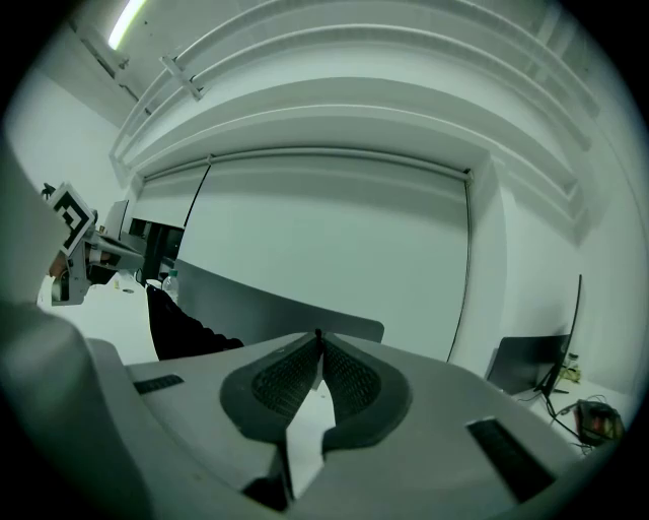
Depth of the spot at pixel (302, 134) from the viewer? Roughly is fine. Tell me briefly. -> 689 millimetres from the camera.
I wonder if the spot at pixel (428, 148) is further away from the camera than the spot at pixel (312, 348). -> Yes.
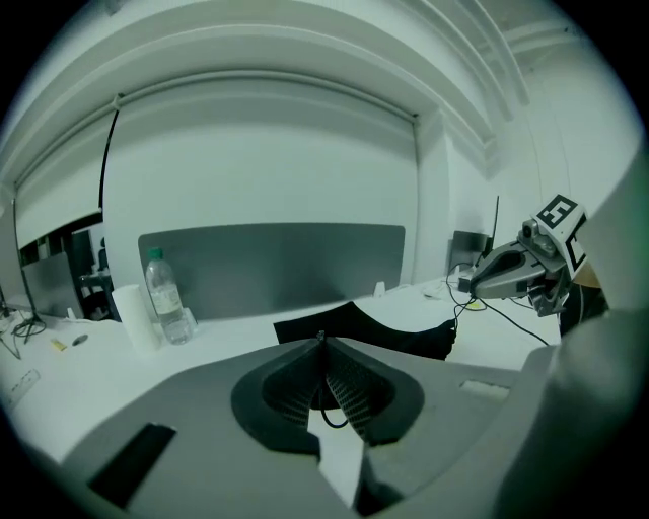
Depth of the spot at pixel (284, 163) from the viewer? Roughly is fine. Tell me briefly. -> 558 millimetres from the camera.
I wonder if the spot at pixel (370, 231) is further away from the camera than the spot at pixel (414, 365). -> Yes.
